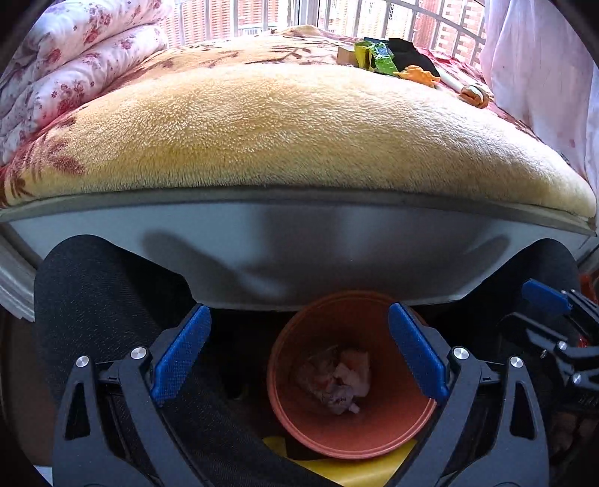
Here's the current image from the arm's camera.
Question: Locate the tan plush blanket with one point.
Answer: <300, 131>

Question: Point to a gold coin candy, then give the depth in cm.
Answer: Gold coin candy not found

